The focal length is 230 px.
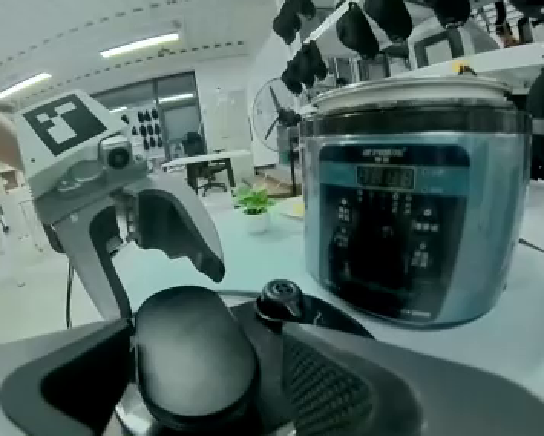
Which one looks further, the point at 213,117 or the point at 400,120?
the point at 213,117

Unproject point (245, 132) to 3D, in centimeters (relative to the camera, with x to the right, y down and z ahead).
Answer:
(-46.0, -166.8, 439.4)

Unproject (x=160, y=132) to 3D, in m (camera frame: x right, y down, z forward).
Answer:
(-2.275, -1.828, 4.290)

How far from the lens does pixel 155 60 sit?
3.757m

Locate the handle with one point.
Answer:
(195, 355)

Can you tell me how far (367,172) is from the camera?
0.169 m

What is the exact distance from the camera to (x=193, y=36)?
3323 mm

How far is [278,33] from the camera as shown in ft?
5.008

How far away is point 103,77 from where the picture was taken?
3482 mm

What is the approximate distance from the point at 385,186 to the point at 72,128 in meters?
0.234

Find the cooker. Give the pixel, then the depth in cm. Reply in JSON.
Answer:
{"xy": [414, 211], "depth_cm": 15.6}

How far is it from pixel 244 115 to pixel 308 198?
14.919 feet

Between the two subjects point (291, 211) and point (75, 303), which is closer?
point (291, 211)

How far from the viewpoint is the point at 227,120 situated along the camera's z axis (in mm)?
4256

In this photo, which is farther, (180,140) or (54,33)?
(180,140)

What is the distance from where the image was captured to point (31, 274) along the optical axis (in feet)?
4.651

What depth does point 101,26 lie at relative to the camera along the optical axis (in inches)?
79.97

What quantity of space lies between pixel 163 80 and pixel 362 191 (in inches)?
207.30

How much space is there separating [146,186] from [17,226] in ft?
17.314
